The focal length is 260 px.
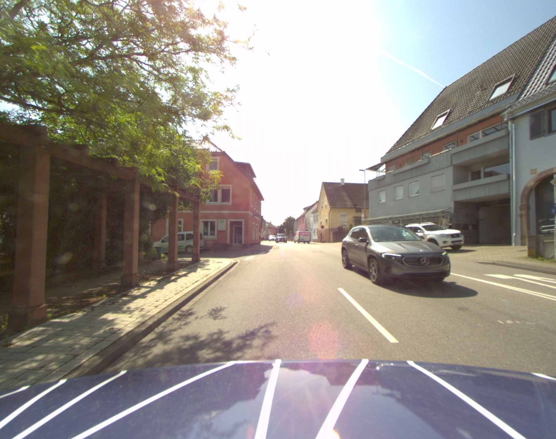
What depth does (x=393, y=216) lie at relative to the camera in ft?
80.8

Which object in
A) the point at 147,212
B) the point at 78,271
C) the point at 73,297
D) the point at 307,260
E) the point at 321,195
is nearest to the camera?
the point at 73,297

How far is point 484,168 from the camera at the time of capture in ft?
59.2

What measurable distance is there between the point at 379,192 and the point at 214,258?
62.5 feet

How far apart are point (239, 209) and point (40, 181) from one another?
16497 millimetres

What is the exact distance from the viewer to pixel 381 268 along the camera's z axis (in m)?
6.63

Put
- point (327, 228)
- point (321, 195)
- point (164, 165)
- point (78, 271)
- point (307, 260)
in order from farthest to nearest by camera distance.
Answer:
point (321, 195)
point (327, 228)
point (307, 260)
point (78, 271)
point (164, 165)

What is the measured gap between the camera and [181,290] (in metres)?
6.69

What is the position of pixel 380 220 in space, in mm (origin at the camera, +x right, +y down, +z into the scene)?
(10107, 131, 25284)

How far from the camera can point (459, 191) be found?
18130 mm

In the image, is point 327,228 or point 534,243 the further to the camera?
point 327,228

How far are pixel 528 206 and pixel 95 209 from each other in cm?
2050

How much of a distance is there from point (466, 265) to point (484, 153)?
32.7 feet

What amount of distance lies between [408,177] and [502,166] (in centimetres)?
635

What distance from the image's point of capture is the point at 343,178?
144 ft

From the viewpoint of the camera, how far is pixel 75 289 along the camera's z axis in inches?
260

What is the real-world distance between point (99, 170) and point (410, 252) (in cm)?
745

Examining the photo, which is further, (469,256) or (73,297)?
(469,256)

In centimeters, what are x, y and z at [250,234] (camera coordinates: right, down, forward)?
(-250, 140, 2355)

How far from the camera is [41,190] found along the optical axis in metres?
6.52

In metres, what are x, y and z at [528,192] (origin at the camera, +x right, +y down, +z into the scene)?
(13.61, -1.45, 14.05)

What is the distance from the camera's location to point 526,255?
1188cm

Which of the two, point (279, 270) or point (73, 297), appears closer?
point (73, 297)
